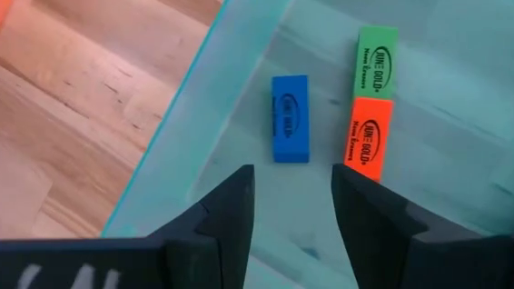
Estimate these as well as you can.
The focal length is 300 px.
If paper is unrolled rightward across the image from beyond both, which of the small blue eraser at [288, 85] or the green eraser at [379, 37] vanishes under it first? -> the small blue eraser
If someone blew on the green eraser at [379, 37] from the side facing the middle of the photo, which way would it drift in the image, left or right? -> right
